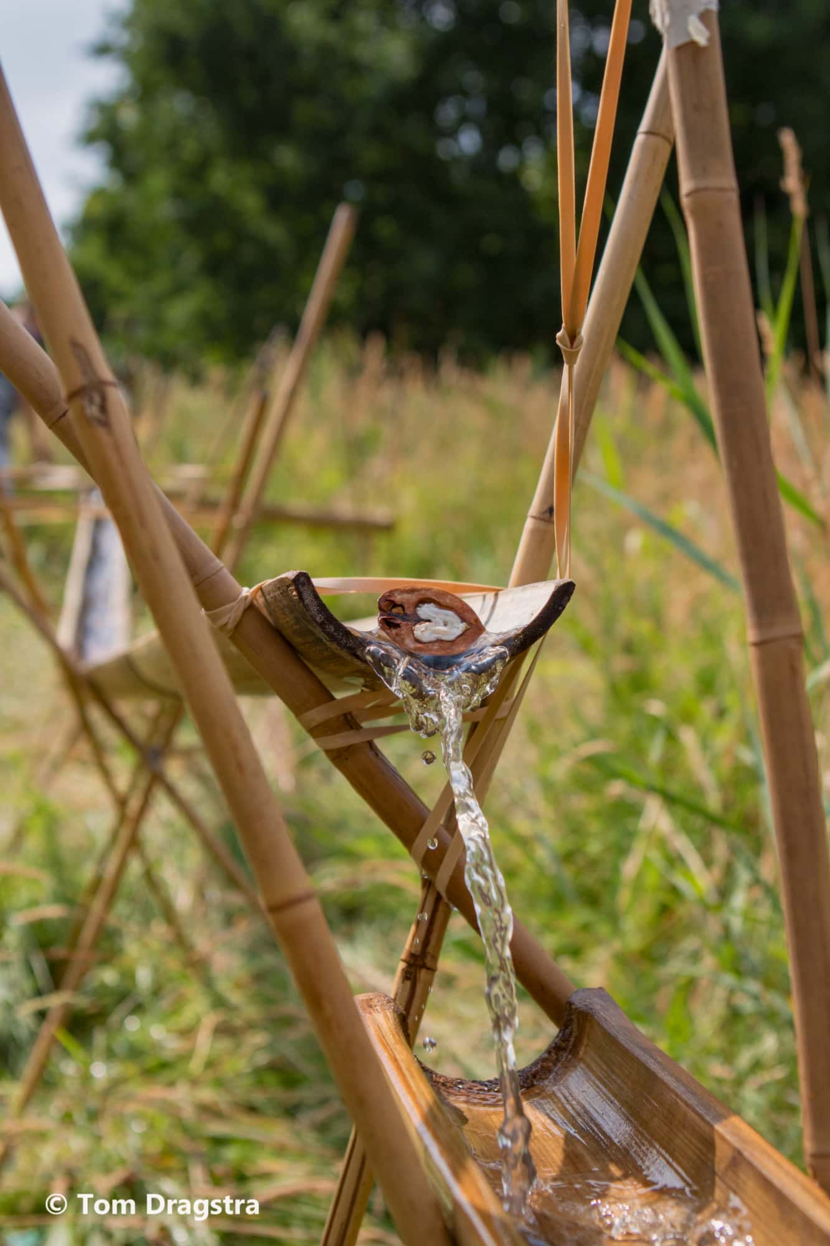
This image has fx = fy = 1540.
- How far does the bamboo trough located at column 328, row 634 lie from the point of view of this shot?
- 37.7 in
